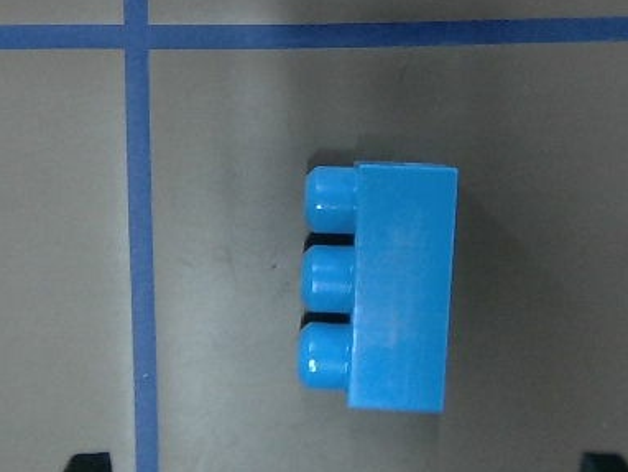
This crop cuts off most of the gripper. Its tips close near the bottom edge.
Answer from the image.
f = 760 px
(1) Is the blue block seen at <388, 280> less than 30 cm from where the fingers end? (yes/no)
Solution: yes
